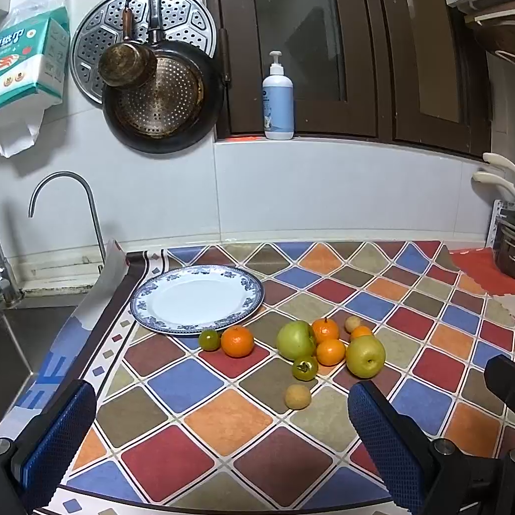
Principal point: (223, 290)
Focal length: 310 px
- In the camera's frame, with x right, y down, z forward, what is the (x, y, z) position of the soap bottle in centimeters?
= (10.5, -37.6, 49.1)
